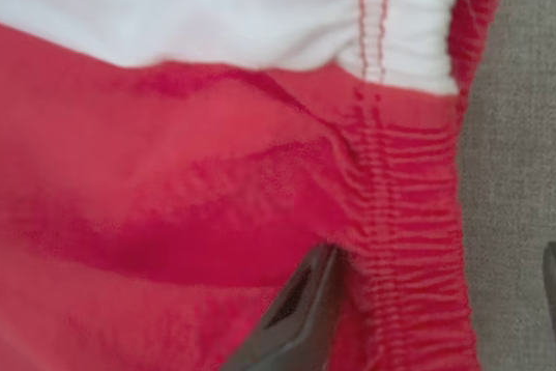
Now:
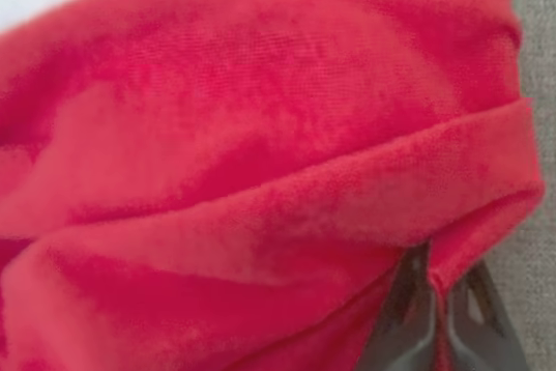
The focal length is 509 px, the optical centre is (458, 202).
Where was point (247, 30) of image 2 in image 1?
moved
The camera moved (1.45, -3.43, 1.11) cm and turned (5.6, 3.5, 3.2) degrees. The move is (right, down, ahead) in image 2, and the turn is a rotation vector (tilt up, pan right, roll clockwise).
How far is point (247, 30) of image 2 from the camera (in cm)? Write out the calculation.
In image 1: it moved, so can't triangulate
Estimated depth ≈ 6.7 cm
